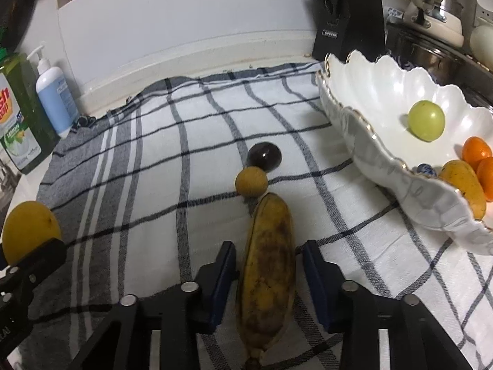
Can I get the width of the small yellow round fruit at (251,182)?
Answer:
about 2.3 cm
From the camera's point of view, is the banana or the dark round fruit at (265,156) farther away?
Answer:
the dark round fruit
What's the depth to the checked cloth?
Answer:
about 19.9 cm
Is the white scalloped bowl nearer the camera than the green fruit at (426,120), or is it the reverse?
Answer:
the white scalloped bowl
